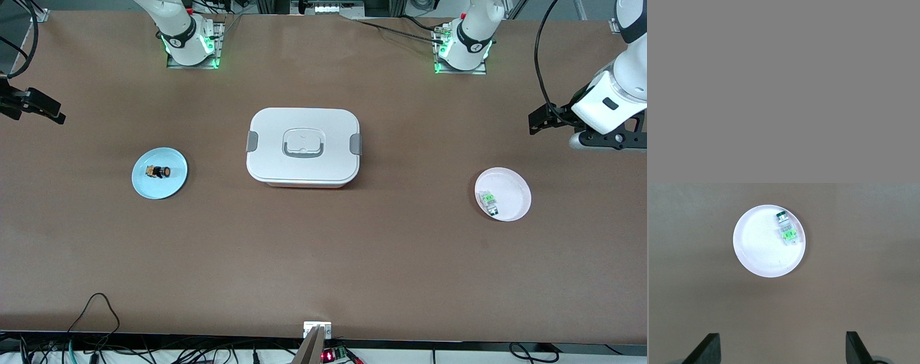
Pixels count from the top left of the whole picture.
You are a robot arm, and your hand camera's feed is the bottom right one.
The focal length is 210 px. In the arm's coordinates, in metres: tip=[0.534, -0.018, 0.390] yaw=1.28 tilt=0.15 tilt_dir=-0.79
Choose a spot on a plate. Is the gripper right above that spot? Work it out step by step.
Plate: pixel (758, 251)
Spot straight below the gripper: (804, 247)
Offset right in the image: about -0.122 m
Offset up in the image: about -0.012 m
Image right, in the arm's axes = (cos(yaw), sin(yaw)) = (cos(1.28), sin(1.28)) = (0.287, 0.958)
Image up, in the arm's axes = (-sin(yaw), cos(yaw)) = (-0.958, 0.287)
Move = offset right * image right + offset up * image up = -0.122 * (0.287, 0.958) + (-0.012) * (-0.958, 0.287) = (-0.024, -0.120) m
Goal = tip + move = (0.534, -0.018) + (-0.024, -0.120) = (0.510, -0.138) m
Length of the move = sqrt((-0.024)^2 + (-0.120)^2) = 0.122 m
Lined up (within 0.02 m)? 0.122 >= 0.02, so no
